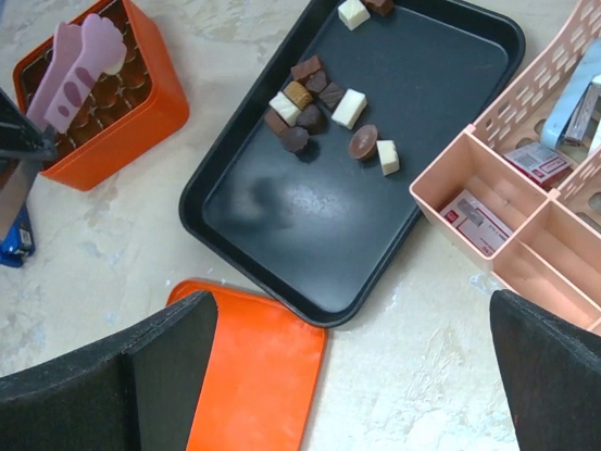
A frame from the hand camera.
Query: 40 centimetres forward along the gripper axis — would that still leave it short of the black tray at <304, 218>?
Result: no
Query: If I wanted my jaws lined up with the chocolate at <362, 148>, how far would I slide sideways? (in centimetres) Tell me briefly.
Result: About 0.7 centimetres right.
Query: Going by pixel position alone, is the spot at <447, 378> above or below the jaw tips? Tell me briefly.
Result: The spot at <447, 378> appears below the jaw tips in the picture.
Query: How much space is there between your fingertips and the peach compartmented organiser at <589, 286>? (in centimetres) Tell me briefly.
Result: Close to 30.2 centimetres.
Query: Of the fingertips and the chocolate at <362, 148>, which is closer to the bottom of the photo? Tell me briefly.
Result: The fingertips are nearer the bottom of the photo than the chocolate at <362, 148>.
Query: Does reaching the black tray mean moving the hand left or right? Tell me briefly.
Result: That's left.
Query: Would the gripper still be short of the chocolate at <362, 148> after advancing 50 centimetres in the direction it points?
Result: no
